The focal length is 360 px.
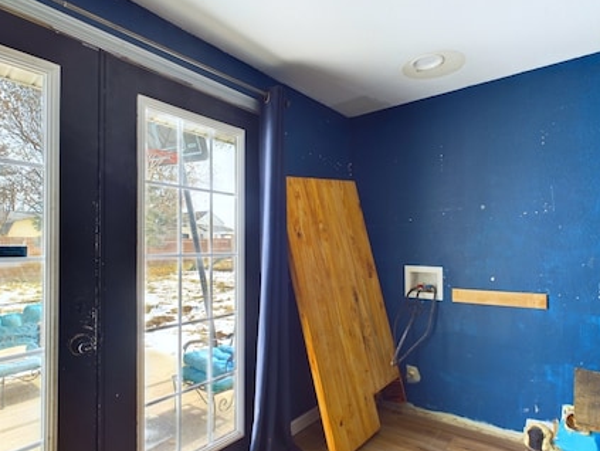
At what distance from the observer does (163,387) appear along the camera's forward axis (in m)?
1.71

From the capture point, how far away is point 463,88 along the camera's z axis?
260cm

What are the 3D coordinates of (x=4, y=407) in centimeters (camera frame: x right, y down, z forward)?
(-105, 65, 124)

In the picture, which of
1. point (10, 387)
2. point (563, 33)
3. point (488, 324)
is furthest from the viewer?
point (488, 324)

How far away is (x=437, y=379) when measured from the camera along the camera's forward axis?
104 inches

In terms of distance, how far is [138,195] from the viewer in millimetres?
1607

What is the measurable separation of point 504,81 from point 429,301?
161 centimetres

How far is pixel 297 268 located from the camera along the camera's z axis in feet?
7.39

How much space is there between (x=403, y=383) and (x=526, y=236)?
141cm

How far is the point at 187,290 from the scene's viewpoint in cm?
184

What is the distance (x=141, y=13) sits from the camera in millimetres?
1663

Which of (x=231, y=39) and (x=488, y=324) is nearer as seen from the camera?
(x=231, y=39)

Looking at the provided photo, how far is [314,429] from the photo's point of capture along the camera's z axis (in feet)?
8.34

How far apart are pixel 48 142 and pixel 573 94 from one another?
9.12 ft

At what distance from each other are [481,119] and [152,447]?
278 cm

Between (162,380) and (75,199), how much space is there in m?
0.93

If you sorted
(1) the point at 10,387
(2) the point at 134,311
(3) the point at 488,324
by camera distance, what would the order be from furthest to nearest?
(3) the point at 488,324, (2) the point at 134,311, (1) the point at 10,387

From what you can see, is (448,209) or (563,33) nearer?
(563,33)

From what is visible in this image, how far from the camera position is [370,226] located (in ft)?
9.88

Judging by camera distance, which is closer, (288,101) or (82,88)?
(82,88)

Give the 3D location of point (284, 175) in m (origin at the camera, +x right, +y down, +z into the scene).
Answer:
(-0.10, -0.31, 2.26)

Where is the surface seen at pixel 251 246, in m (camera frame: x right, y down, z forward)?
(-0.30, 0.13, 2.18)

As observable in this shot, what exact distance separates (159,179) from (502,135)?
2.20m
